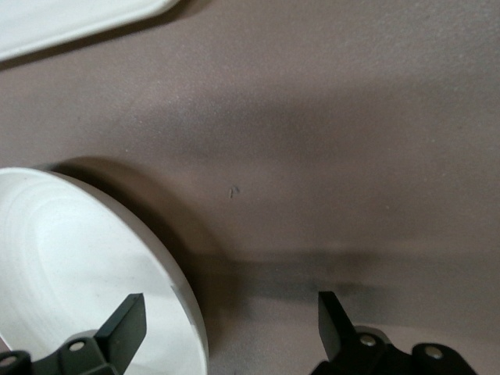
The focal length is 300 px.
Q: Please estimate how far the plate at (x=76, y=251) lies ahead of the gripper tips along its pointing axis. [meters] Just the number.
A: 0.046
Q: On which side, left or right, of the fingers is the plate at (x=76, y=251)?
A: left
